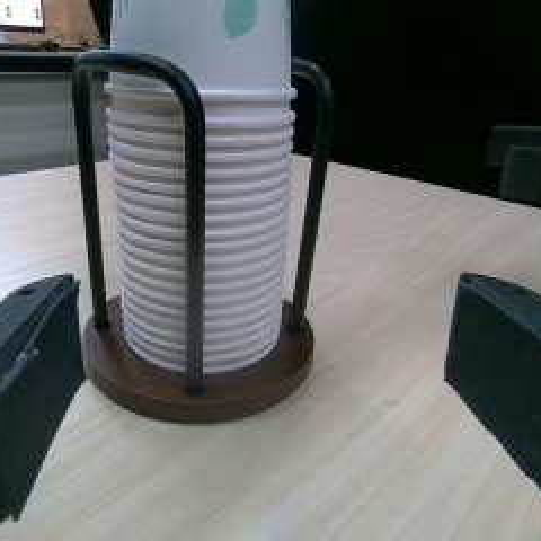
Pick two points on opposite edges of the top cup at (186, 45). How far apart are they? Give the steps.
True span ≈ 6.2 cm
Opposite edges: (111, 45), (289, 45)
Span in pixels = 289 − 111 = 178 px
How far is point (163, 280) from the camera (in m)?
0.186
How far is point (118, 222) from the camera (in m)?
0.196
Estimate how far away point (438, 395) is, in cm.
21.5
